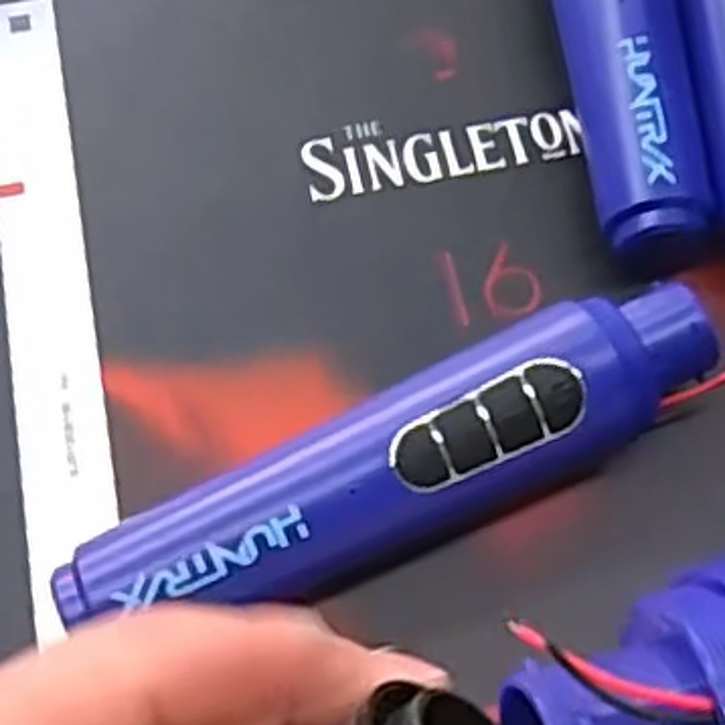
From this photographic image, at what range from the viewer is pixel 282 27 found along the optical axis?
38.1 centimetres

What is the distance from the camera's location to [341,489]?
0.28 metres

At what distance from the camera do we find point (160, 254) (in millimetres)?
350

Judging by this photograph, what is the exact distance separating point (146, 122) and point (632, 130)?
0.486ft

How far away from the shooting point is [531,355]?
293 mm

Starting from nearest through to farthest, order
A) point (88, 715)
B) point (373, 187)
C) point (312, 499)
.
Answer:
point (88, 715) < point (312, 499) < point (373, 187)

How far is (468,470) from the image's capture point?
0.29 meters

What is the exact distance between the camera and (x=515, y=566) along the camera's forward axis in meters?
0.32

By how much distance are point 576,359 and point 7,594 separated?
0.513 feet

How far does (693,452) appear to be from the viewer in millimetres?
323

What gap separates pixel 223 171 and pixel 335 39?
0.199 ft

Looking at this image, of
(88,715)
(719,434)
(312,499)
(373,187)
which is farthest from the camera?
(373,187)

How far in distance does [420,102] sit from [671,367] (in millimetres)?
124

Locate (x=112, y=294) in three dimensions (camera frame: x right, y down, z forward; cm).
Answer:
(-7.2, -2.0, 34.3)

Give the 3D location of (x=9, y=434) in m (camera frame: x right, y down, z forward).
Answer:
(-0.096, 0.019, 0.325)

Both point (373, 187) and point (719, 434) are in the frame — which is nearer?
point (719, 434)

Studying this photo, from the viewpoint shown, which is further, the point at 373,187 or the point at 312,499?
the point at 373,187

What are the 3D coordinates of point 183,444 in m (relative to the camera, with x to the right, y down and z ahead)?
(-0.049, 0.022, 0.327)

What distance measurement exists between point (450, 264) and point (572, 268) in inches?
1.41

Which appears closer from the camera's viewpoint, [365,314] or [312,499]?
[312,499]

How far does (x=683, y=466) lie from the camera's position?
322mm

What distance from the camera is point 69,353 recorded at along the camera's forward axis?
1.100ft

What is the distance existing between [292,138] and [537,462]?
5.30 inches
